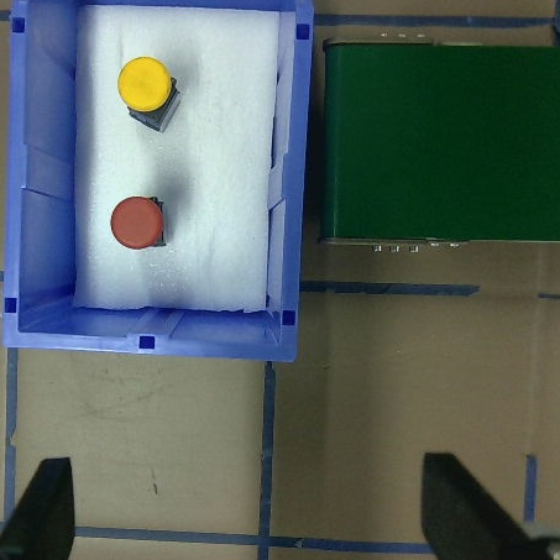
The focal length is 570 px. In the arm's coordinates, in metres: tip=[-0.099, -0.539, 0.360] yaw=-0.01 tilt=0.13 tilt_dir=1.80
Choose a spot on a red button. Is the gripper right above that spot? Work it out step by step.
Red button: at (136, 220)
Where the gripper would land: (231, 354)
Gap right in the image ≈ -0.067 m
Gap up in the image ≈ 0.094 m
Image right, in the arm's axes = (cos(yaw), sin(yaw)) = (cos(-0.01), sin(-0.01)) = (1.000, -0.010)
Image up, in the arm's axes = (-sin(yaw), cos(yaw)) = (0.010, 1.000)
Move = gap right × image right + gap up × image up = -0.067 × (1.000, -0.010) + 0.094 × (0.010, 1.000) = (-0.066, 0.095) m
Goal = tip + move = (-0.099, -0.539) + (-0.066, 0.095) = (-0.165, -0.444) m
Length of the move = √((-0.066)² + 0.095²) = 0.116 m
Lined up (within 0.02 m)? 0.116 ≥ 0.02, so no
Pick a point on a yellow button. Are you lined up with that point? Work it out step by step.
Yellow button: at (144, 78)
Where the gripper would land: (231, 354)
Gap right in the image ≈ -0.059 m
Gap up in the image ≈ 0.196 m
Image right, in the arm's axes = (cos(yaw), sin(yaw)) = (cos(-0.01), sin(-0.01)) = (1.000, -0.010)
Image up, in the arm's axes = (-sin(yaw), cos(yaw)) = (0.010, 1.000)
Move = gap right × image right + gap up × image up = -0.059 × (1.000, -0.010) + 0.196 × (0.010, 1.000) = (-0.057, 0.197) m
Goal = tip + move = (-0.099, -0.539) + (-0.057, 0.197) = (-0.156, -0.342) m
Length of the move = √((-0.057)² + 0.197²) = 0.205 m
Lined up (within 0.02 m)? 0.205 ≥ 0.02, so no
